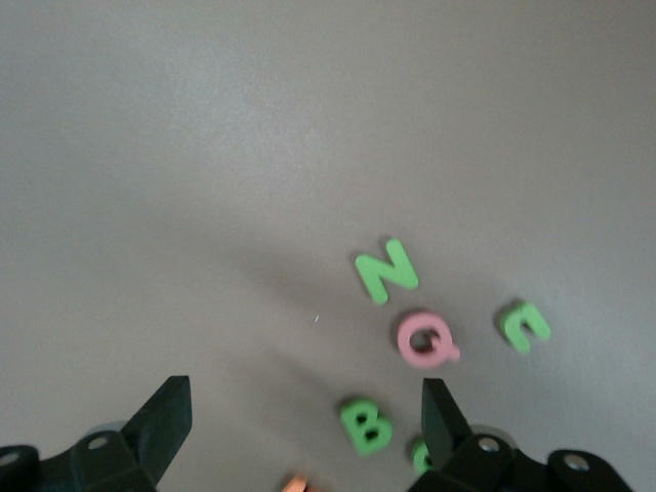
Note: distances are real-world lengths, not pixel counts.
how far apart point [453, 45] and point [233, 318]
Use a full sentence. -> A straight line from point [453, 45] to point [233, 318] would be 21.1 centimeters long.
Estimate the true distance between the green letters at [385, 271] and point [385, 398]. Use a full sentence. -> The vector from the green letters at [385, 271] to point [385, 398] has a length of 8.2 centimeters.
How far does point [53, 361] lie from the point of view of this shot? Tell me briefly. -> The range from the camera to point [53, 361] is 25.6 centimeters.
